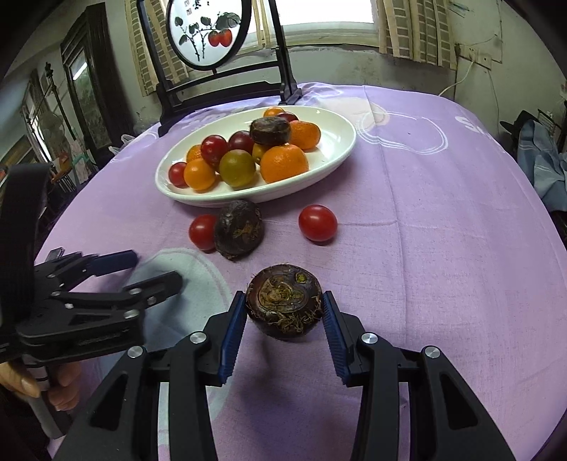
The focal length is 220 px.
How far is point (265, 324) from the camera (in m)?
0.104
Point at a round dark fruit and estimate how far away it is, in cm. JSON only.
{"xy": [284, 296], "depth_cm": 10.7}
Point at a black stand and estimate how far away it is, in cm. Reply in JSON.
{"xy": [176, 109], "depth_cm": 47.5}
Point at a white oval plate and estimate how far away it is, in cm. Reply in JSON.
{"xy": [335, 144], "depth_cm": 24.6}
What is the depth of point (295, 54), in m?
0.747
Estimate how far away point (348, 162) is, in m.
0.235
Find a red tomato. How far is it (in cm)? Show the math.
Location: (318, 221)
Endpoints: (300, 214), (336, 232)
Apparent span = √((336 − 300)² + (232 − 214)²) = 40 px
True span ≈ 3.1 cm
Depth = focal length × true span / apparent span = 220 × 3.1 / 40 = 17.1 cm
